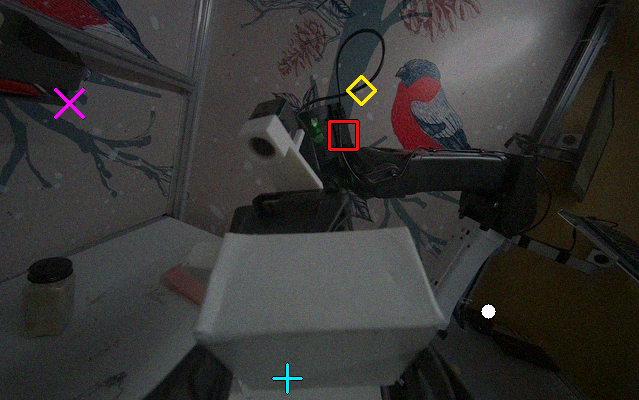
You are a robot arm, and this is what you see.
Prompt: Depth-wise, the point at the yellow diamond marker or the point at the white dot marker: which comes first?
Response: The point at the yellow diamond marker.

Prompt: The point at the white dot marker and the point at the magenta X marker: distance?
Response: 45.9 inches.

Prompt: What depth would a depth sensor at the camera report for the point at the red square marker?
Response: 11.0 inches.

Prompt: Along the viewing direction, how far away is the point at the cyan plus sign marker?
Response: 3.4 inches.

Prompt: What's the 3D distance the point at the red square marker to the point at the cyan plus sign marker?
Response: 9.5 inches.

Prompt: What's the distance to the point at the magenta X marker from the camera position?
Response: 12.9 inches.

